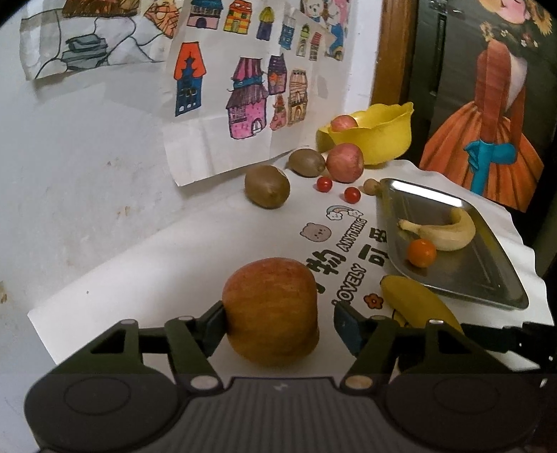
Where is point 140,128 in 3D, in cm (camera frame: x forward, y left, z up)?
(21.0, 12.9, 9.4)

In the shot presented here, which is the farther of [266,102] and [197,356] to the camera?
[266,102]

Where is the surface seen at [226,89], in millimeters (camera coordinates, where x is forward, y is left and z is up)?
(283, 63, 166)

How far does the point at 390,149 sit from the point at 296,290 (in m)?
0.458

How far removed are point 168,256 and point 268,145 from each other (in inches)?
9.23

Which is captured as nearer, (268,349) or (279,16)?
(268,349)

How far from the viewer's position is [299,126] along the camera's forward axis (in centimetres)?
46.7

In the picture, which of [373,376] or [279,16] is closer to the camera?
[373,376]

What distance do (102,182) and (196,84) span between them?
0.141 metres

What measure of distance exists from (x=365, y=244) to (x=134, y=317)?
0.246 metres

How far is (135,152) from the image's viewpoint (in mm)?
216

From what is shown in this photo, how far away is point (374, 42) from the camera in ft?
1.836

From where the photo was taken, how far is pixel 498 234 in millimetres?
362

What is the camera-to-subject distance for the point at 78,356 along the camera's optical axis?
0.185 feet

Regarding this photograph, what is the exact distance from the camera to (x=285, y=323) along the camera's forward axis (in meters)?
0.122

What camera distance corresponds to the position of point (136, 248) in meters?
0.238

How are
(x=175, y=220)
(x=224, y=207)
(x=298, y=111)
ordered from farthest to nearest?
(x=298, y=111) > (x=224, y=207) > (x=175, y=220)

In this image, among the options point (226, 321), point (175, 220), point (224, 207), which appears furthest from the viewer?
point (224, 207)

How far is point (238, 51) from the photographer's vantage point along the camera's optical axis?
27.0 cm

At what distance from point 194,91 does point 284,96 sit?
0.182 m

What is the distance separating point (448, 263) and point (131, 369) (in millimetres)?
331

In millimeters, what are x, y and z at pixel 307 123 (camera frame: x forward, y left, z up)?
(497, -58, 207)

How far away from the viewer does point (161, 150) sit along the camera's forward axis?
0.242m
